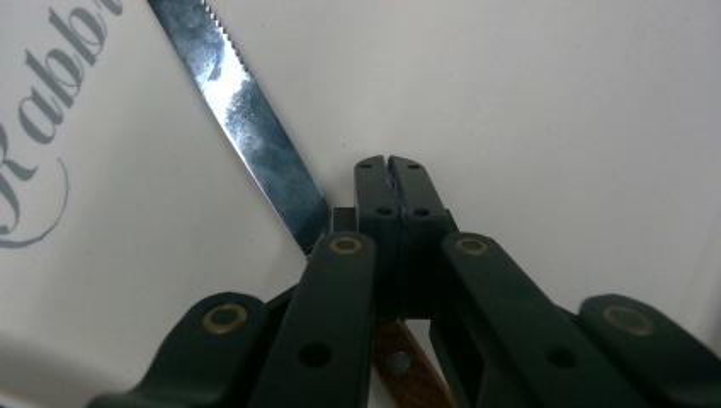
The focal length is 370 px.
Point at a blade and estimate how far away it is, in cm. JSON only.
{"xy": [245, 109], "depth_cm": 10.7}
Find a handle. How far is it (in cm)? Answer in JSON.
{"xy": [408, 371], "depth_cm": 9.1}
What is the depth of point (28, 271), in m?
0.100
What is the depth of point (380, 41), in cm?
11.0
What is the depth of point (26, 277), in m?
0.100
